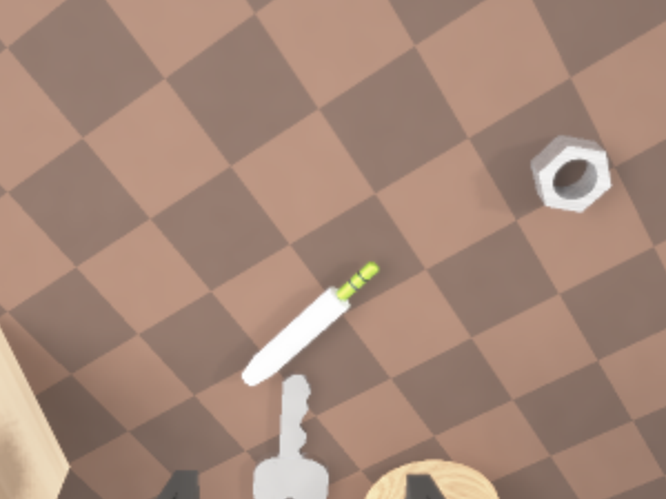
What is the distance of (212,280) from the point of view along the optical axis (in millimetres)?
209

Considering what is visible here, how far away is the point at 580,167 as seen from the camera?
19.6cm

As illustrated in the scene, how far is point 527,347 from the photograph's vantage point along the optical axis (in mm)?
221

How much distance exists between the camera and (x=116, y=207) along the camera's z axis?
198mm

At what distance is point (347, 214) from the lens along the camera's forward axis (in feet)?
0.658

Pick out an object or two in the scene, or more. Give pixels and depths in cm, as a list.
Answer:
- plug (305, 327): 20.8 cm
- key (291, 462): 23.7 cm
- nut (580, 187): 19.5 cm
- cylinder (462, 495): 22.7 cm

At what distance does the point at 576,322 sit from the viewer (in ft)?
0.714

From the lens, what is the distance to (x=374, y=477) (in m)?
0.245

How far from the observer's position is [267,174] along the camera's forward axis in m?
0.195
